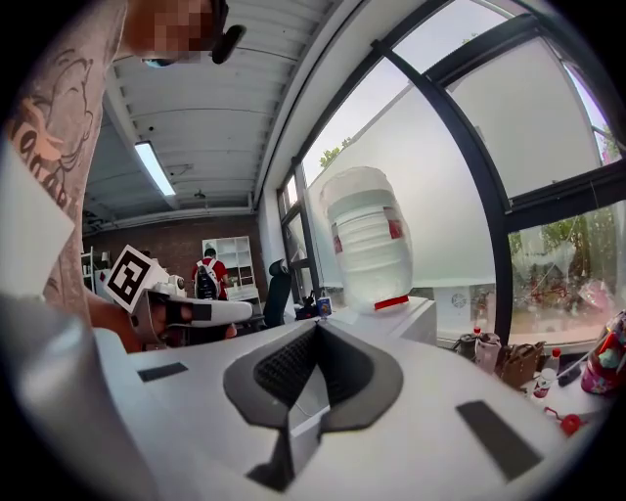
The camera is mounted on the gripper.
Pixel (259,223) has a depth from the camera of 10 feet.
Going straight from pixel (344,128) to pixel (282,146) covers 3 feet.
Pixel (235,283) sits 9 feet from the camera.
Pixel (288,265) appears at a camera distance of 8 feet.
Relative to the camera, pixel (344,128) sits at a depth of 4 feet.
Relative to the camera, pixel (227,143) sits at a depth of 5 feet.
